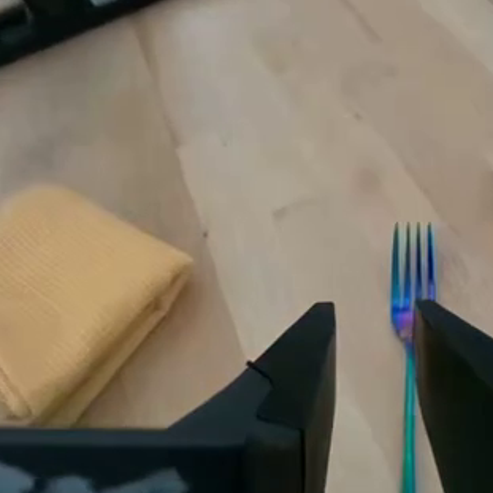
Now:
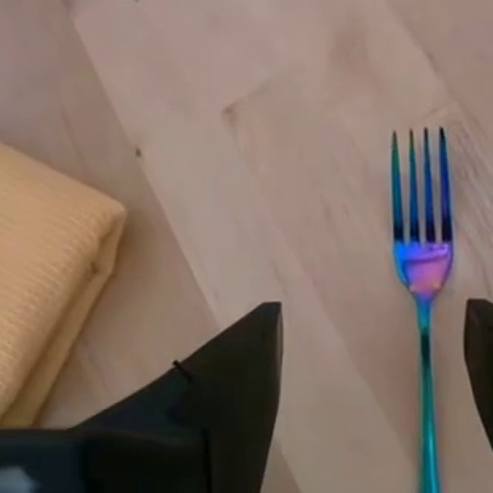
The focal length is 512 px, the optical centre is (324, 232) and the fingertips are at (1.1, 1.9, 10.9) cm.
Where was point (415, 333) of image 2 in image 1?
[403, 374]
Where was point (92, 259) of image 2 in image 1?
[159, 293]
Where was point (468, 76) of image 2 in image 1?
[450, 202]
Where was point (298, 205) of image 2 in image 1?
[320, 276]
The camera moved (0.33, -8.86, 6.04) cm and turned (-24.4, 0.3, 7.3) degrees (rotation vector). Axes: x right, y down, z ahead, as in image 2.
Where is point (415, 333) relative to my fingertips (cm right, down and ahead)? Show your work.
In image 1: (403, 374)
Lens distortion: small
With the camera's turn undone = (403, 374) rotated by (24.4, -0.3, -7.3) degrees = (402, 142)
Shift in y = 142 - 333 = -191 px
Pixels from centre = 142 - 232 = -90 px
Depth = (focal length · move down - pixels from centre · move ahead) / shift = (512 · (-8.86) - (-90) · 6.04) / (-191) = (-4536.32 - (-543.6)) / (-191) = -3992.72 / (-191) = 20.9 cm
Right of the camera = (x - centre x) · depth / focal length = (415 - 324) · 20.9 / 512 = 3.7 cm
Down from the camera = (y - centre y) · depth / focal length = (333 - 232) · 20.9 / 512 = 4.1 cm
From the fingertips = (right, down, depth) - fingertips = (3.7, 4.1, 20.9) - (1.1, 1.9, 10.9) = (2.6, 2.2, 10.0) cm
Is that point where the fingertips would close? no
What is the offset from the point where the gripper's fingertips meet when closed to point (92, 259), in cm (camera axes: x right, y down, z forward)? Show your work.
In image 1: (159, 293)
Lens distortion: small
With the camera's turn undone = (159, 293) rotated by (24.4, -0.3, -7.3) degrees = (146, 92)
Shift in y = 92 - 259 = -167 px
Pixels from centre = 92 - 232 = -140 px
Depth = (focal length · move down - pixels from centre · move ahead) / shift = (512 · (-8.86) - (-140) · 6.04) / (-167) = (-4536.32 - (-845.6)) / (-167) = -3690.72 / (-167) = 22.1 cm
Right of the camera = (x - centre x) · depth / focal length = (92 - 324) · 22.1 / 512 = -10.0 cm
Down from the camera = (y - centre y) · depth / focal length = (259 - 232) · 22.1 / 512 = 1.2 cm
From the fingertips = (right, down, depth) - fingertips = (-10.0, 1.2, 22.1) - (1.1, 1.9, 10.9) = (-11.1, -0.7, 11.2) cm
Is that point where the fingertips would close? no
